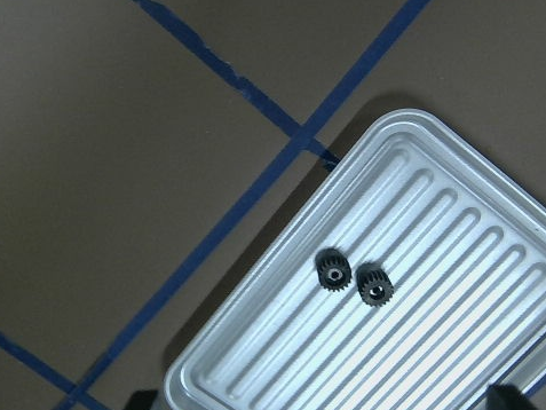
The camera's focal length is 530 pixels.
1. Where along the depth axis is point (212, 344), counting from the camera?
36.1 cm.
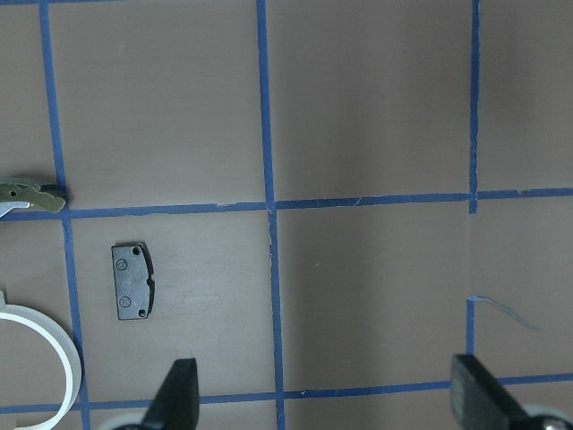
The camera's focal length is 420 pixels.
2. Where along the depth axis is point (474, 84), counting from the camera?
48.3 cm.
